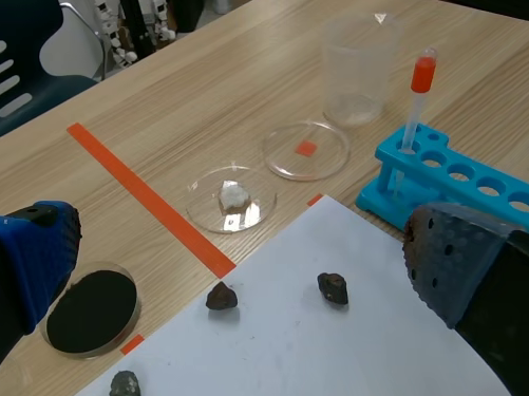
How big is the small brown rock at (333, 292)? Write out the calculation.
True size ~ 2.2 cm
Edges: (333, 274), (333, 302)
Apparent size = 302 - 274 = 28 px
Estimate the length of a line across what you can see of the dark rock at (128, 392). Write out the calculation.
True size ~ 2.0 cm
Edges: (111, 389), (139, 394)
Apparent size = sqrt((139 - 111)**2 + (394 - 389)**2) = 28 px
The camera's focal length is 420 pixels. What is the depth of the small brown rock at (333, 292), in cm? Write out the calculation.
Distance from the camera = focal length * true size / apparent size = 420 * 2.2 / 28 = 33.0 cm
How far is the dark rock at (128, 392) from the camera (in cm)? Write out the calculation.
Distance from the camera = focal length * true size / apparent size = 420 * 2.0 / 28 = 30.0 cm
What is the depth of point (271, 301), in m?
0.34
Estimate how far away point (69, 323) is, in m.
0.35
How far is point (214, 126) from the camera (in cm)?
50.2
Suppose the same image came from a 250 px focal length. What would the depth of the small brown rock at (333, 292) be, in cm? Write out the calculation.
Distance from the camera = focal length * true size / apparent size = 250 * 2.2 / 28 = 19.6 cm
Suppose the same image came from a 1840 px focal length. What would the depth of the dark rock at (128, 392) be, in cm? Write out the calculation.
Distance from the camera = focal length * true size / apparent size = 1840 * 2.0 / 28 = 131.4 cm
